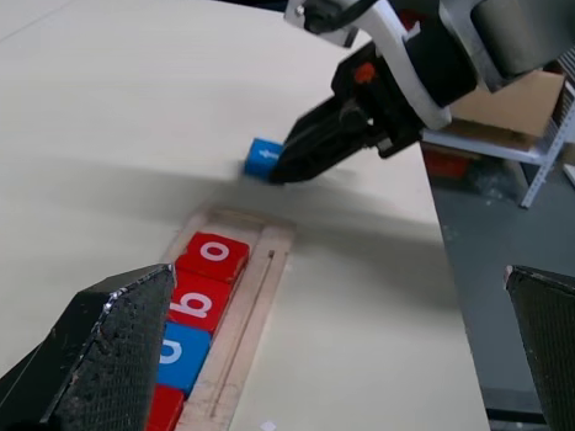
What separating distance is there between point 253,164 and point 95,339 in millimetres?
289

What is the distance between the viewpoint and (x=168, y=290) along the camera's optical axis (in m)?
0.099

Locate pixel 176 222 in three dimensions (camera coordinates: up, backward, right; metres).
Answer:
(-0.004, -0.302, -0.067)

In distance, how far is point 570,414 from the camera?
0.076 m

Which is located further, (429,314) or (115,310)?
(429,314)

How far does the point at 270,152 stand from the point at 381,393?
0.189 meters

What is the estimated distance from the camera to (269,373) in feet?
0.730

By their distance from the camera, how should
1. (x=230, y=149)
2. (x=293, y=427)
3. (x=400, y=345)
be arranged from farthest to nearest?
(x=230, y=149) → (x=400, y=345) → (x=293, y=427)

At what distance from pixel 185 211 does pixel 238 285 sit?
0.076m

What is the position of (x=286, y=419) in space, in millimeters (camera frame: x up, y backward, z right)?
(-87, -204, 0)

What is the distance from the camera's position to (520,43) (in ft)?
0.833

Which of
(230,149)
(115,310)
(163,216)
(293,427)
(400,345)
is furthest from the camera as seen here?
(230,149)

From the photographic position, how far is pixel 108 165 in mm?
340

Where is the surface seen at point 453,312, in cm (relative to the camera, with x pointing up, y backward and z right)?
(-5.5, -27.5, 9.6)

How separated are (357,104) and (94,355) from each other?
0.252m

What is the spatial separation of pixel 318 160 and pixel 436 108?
83 millimetres

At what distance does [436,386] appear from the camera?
0.232 meters

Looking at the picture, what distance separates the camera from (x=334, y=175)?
37.7 centimetres

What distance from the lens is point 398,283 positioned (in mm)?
287

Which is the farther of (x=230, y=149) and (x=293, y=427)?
(x=230, y=149)

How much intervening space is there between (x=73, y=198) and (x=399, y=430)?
0.761ft

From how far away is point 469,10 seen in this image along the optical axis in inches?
10.10

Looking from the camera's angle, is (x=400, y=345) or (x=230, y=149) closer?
(x=400, y=345)
